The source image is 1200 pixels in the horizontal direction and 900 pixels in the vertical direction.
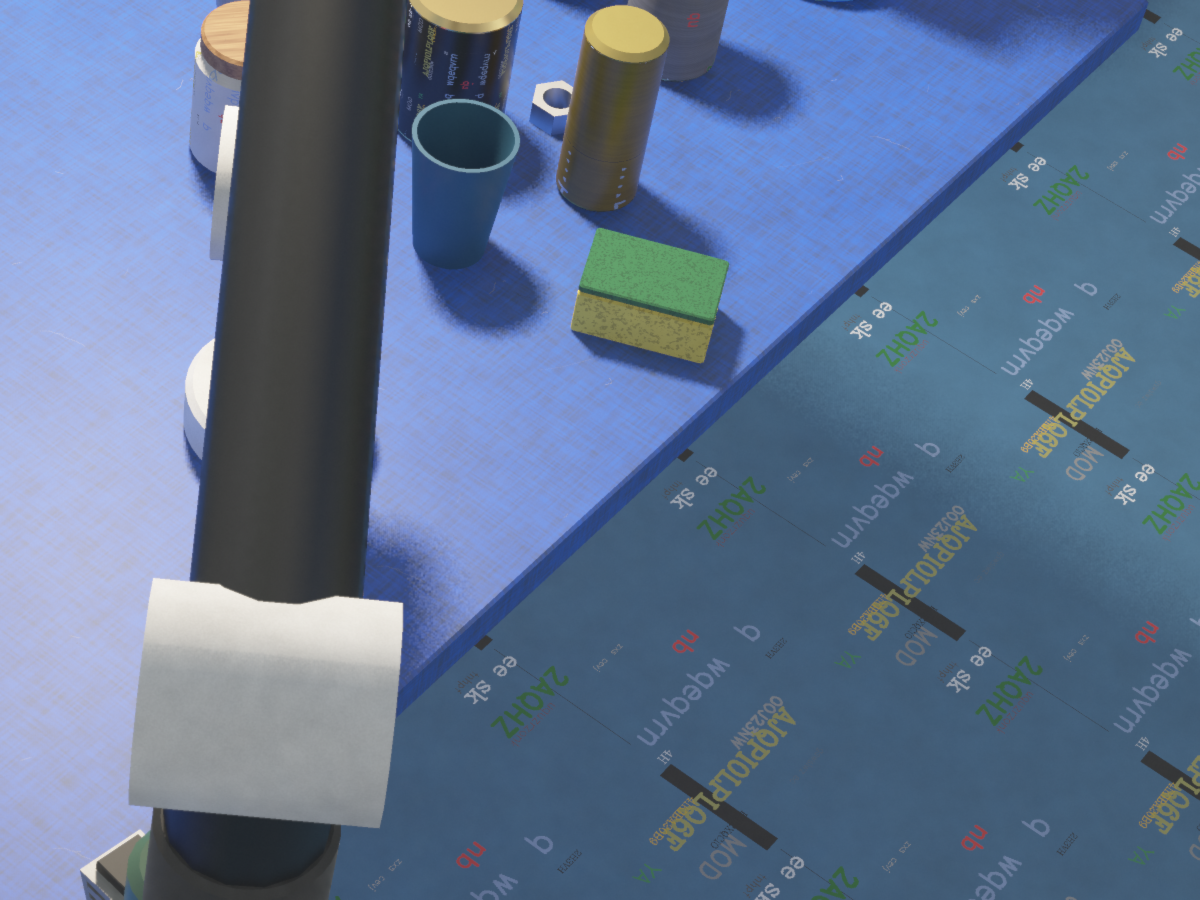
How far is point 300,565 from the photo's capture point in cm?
105.9

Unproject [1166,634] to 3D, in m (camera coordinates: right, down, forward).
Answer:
(0.565, 0.184, 2.935)

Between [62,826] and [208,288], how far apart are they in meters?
0.40

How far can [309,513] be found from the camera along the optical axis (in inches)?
42.09

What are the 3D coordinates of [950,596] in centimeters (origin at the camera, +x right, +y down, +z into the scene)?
(34.9, 14.6, 292.5)

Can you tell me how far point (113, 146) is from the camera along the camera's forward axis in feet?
6.12

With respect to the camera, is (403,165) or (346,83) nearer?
(346,83)

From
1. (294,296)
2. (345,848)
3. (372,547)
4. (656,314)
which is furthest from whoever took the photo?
(345,848)

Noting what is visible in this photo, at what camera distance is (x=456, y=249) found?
5.979 feet

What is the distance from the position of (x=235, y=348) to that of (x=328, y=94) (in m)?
0.11

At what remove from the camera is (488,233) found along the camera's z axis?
1.83 metres

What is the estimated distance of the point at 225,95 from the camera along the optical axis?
1.81 metres

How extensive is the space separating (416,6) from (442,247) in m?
0.15

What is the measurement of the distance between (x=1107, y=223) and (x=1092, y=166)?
95 mm

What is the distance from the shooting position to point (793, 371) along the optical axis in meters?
3.10

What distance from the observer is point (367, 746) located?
1031 mm

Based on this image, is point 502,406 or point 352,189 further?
point 502,406
